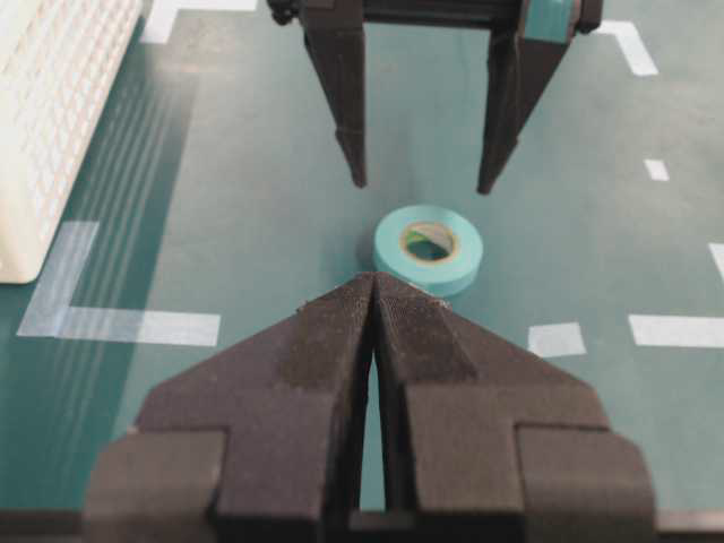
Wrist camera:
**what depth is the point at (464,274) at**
34.5 cm

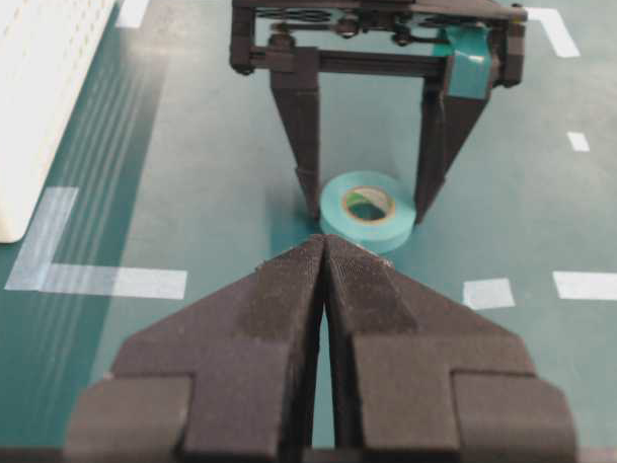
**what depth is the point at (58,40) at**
36.2 cm

